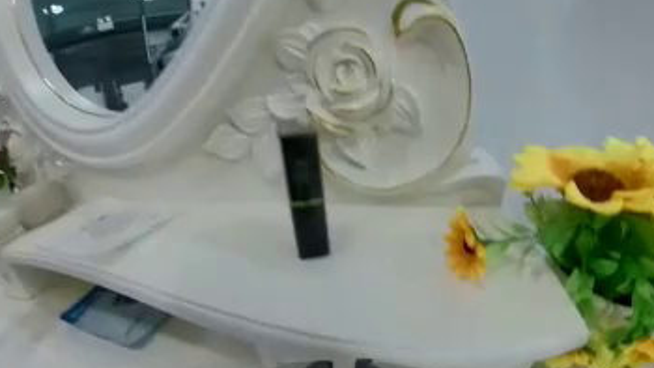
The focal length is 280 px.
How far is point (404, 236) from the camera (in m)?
0.18
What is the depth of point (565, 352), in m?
0.10
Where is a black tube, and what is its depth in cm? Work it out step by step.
Pixel: (305, 189)
Edges: (296, 124), (315, 257)
Span in pixels = sqrt((315 - 296)^2 + (257 - 124)^2) = 134 px
Real span: about 7.6 cm
Distance = focal length * real span / span in pixels = 280 * 7.6 / 134 = 15.9 cm
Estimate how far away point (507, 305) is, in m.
0.12
